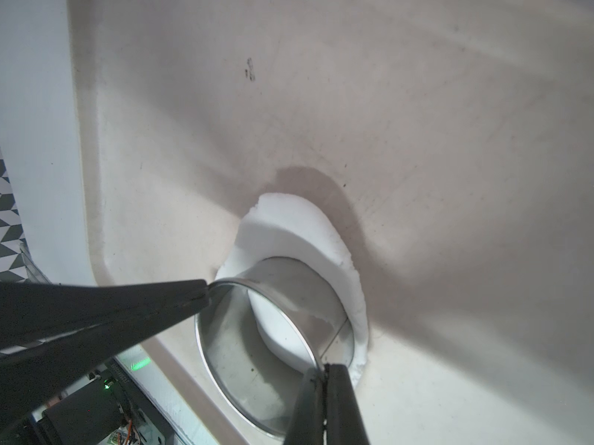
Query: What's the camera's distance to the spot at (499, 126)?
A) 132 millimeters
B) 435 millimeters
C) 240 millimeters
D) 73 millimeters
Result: D
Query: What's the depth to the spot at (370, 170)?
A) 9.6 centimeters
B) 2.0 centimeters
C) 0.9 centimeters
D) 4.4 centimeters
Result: A
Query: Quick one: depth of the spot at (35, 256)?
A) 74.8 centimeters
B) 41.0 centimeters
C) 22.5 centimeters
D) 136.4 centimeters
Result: B
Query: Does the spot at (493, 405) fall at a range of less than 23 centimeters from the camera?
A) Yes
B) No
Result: A
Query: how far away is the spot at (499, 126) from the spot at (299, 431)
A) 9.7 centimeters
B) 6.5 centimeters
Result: A
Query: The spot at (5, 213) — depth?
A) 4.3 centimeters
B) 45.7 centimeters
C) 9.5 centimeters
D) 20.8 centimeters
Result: B
